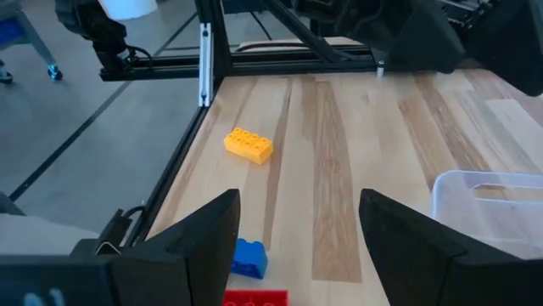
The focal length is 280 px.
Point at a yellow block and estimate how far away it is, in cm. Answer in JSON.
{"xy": [249, 145], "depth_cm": 37.2}
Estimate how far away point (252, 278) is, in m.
0.26
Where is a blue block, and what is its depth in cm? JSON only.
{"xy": [249, 263], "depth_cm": 24.5}
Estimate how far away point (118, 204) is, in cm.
146.0
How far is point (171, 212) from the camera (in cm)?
32.8
